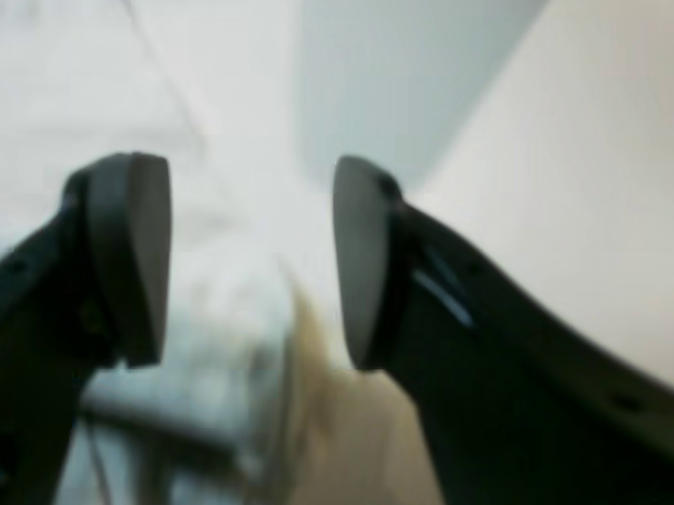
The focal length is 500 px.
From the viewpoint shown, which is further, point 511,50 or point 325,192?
point 511,50

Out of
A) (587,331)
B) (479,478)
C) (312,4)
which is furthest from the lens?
(312,4)

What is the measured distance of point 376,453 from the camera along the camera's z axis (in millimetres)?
182

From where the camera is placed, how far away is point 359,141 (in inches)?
9.50

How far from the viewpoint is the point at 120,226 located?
0.078 metres

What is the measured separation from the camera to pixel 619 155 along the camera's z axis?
0.263 meters

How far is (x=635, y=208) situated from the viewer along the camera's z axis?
9.85 inches

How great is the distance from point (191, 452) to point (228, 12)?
0.224 meters

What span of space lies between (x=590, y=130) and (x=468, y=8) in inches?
3.79

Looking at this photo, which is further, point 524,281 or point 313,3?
point 313,3

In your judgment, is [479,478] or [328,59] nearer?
[479,478]

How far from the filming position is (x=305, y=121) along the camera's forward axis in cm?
24.2

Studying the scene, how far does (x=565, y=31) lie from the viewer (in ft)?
0.975

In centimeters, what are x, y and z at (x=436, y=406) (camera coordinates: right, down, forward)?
(1.5, 2.4, 8.5)

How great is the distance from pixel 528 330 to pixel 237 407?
0.410 feet

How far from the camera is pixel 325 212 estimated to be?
0.727 feet

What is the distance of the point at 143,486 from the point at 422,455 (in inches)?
3.76

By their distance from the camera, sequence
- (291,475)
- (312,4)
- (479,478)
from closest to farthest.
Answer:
(479,478) < (291,475) < (312,4)

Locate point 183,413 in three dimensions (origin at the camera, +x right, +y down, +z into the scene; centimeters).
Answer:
(-5.2, 5.5, 16.7)

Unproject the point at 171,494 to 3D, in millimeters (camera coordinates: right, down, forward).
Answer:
(-55, 80, 163)

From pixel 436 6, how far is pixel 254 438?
249 mm

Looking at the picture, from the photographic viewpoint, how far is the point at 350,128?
244 mm

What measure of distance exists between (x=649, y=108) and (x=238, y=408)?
252 millimetres
